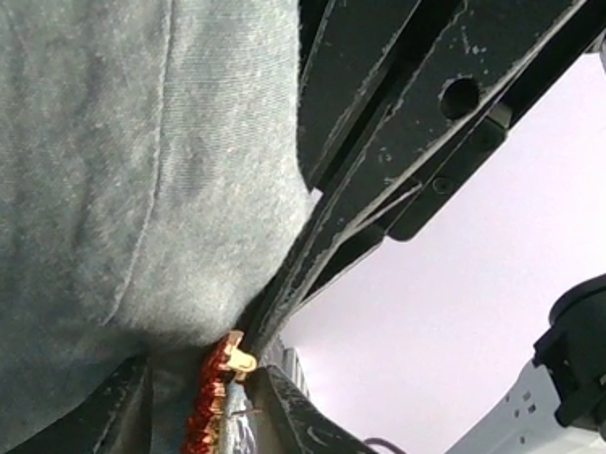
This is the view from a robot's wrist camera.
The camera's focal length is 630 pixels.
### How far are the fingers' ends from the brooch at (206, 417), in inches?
0.6

